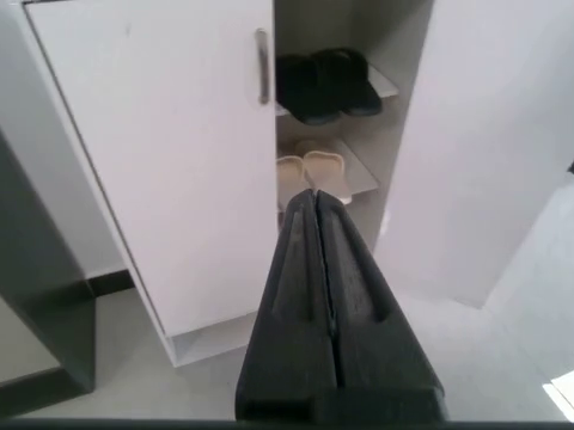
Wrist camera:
Input: Hey, which is nearer the camera, the spot at (104, 405) or the spot at (433, 114)?
Output: The spot at (433, 114), I think.
Input: What's the camera's distance to the spot at (447, 282)?
Output: 827 mm from the camera.
Input: Which is further off, the spot at (556, 221) or the spot at (225, 262)?
Output: I'd go with the spot at (556, 221).
Input: What is the distance between the camera and the spot at (258, 203)?
Output: 625 mm from the camera.
Input: Quick one: depth of the spot at (226, 90)?
Output: 478 mm from the camera.
Input: How distant is the spot at (433, 114) from the spot at (556, 221)?
Output: Roughly 853 mm.
